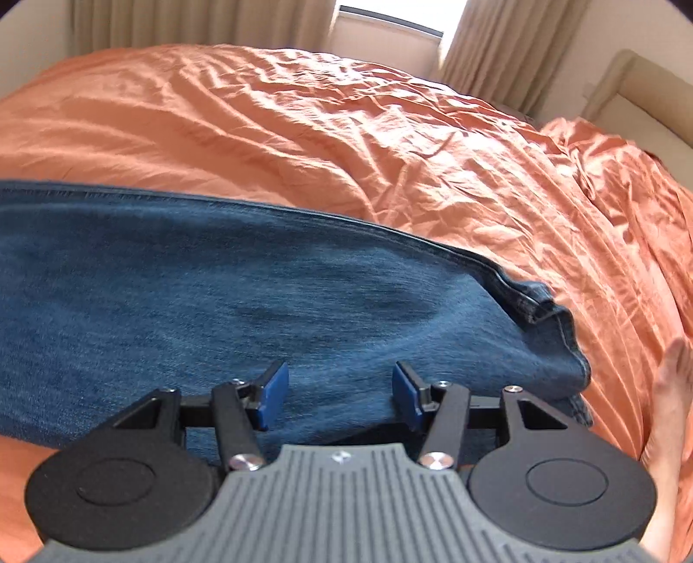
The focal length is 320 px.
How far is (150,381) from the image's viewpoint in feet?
0.542

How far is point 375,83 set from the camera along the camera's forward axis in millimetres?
634

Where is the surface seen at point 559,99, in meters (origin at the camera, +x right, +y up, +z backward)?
(1.133, 1.011, -1.202)

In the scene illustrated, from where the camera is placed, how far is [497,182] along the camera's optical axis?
456 millimetres

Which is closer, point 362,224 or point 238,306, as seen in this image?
point 238,306

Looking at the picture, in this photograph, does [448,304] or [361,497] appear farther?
[448,304]

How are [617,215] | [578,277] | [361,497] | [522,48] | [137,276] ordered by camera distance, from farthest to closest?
[522,48]
[617,215]
[578,277]
[137,276]
[361,497]

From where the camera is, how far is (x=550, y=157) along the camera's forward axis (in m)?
0.618

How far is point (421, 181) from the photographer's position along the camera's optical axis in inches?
14.82

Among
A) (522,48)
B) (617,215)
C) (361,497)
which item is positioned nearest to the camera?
(361,497)

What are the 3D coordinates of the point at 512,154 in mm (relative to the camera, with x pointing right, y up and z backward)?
(346, 282, -562)

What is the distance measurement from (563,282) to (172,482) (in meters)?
0.431

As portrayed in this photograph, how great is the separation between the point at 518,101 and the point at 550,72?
0.288 meters

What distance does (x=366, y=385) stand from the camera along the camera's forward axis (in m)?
0.192

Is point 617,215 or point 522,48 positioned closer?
point 617,215

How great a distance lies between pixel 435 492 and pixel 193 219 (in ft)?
0.876

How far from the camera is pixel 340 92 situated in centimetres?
54.7

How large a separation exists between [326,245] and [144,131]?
12.16 inches

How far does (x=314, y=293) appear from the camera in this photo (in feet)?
0.788

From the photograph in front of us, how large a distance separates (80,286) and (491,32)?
1738mm

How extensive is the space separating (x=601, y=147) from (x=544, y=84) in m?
1.027

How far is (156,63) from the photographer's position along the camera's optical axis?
0.536 metres

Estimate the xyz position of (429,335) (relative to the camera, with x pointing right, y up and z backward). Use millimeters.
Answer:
(59, -31, -222)
